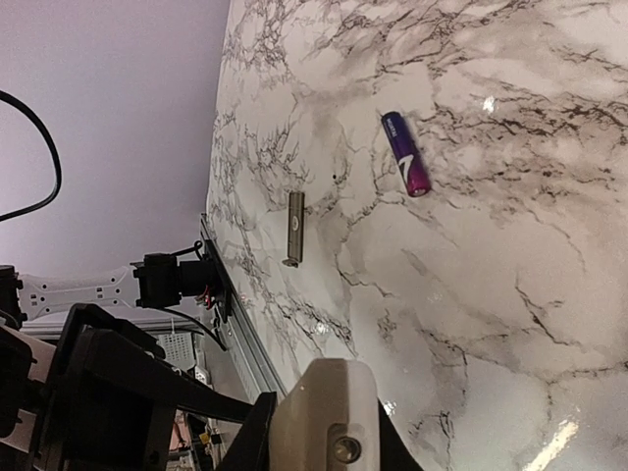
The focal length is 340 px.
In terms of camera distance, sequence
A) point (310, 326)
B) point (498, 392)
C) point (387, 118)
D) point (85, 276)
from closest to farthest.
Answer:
point (498, 392) < point (387, 118) < point (310, 326) < point (85, 276)

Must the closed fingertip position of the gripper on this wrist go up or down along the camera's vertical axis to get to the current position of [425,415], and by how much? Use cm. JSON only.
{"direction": "down", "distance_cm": 3.8}

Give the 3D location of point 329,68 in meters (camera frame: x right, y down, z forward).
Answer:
(0.016, -0.115, 0.218)

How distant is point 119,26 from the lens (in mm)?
523

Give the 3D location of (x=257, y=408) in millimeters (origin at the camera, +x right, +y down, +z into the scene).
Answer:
(-12, 45, 78)

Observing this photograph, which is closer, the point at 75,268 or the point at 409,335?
the point at 409,335

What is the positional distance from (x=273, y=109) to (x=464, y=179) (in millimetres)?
237

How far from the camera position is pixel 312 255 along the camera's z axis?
24.8cm

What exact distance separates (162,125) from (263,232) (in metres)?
0.435

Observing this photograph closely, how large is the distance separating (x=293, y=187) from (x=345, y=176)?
0.079m

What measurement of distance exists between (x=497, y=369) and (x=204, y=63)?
70.0 cm

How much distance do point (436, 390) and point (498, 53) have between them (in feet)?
0.478

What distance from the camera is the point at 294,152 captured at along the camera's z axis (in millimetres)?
272

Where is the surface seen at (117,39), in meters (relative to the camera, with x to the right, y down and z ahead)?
(-0.380, -0.388, 0.530)

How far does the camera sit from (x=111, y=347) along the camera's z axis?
0.365ft

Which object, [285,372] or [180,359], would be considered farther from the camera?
[180,359]

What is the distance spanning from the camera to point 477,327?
119 millimetres

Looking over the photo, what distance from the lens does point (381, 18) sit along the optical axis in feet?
0.534

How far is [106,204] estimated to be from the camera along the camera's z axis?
0.646 metres

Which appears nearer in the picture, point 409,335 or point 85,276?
point 409,335

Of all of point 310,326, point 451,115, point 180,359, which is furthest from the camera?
point 180,359

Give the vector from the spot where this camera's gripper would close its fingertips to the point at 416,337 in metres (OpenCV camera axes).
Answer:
(0.050, -0.002, 0.057)

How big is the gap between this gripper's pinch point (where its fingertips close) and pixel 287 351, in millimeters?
213

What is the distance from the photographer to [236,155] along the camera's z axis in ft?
1.468

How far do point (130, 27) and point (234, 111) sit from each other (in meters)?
0.348

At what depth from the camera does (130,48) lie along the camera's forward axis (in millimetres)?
548

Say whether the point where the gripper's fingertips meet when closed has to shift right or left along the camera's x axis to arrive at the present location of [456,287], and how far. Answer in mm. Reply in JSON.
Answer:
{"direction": "right", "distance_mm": 60}
